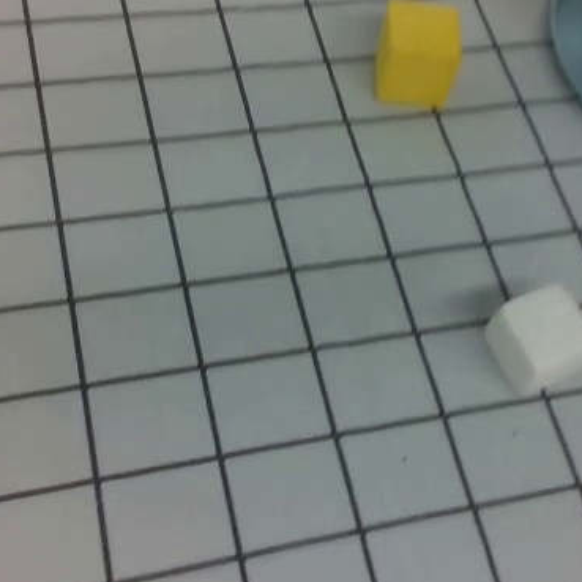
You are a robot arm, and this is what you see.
Width-wise, the yellow block at [420, 38] comes in at 4.7 centimetres.
